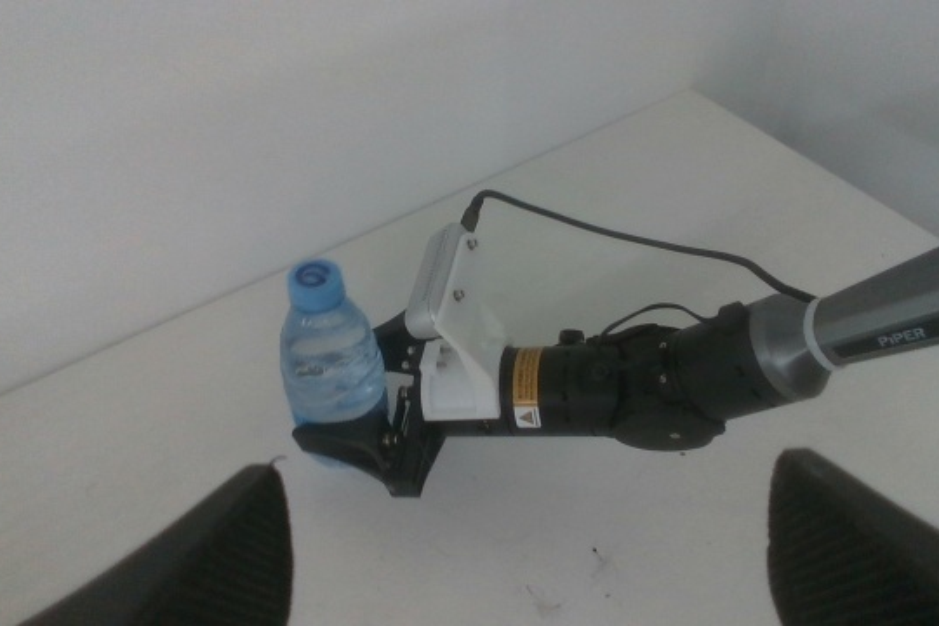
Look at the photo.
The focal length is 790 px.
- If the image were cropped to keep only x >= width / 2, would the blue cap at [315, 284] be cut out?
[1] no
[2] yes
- 2
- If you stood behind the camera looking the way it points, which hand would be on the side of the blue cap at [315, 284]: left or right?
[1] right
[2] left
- 2
